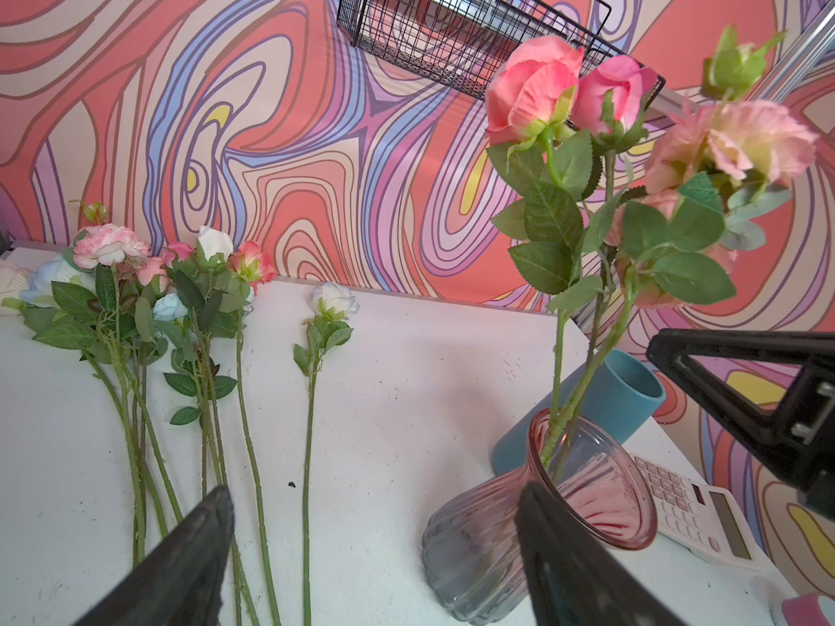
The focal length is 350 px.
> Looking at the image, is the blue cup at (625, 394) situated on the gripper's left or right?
Right
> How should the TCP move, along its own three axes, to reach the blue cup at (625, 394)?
Right: 10.2 inches, then down: 5.8 inches, then forward: 8.6 inches
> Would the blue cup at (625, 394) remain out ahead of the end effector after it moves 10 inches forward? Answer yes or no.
No
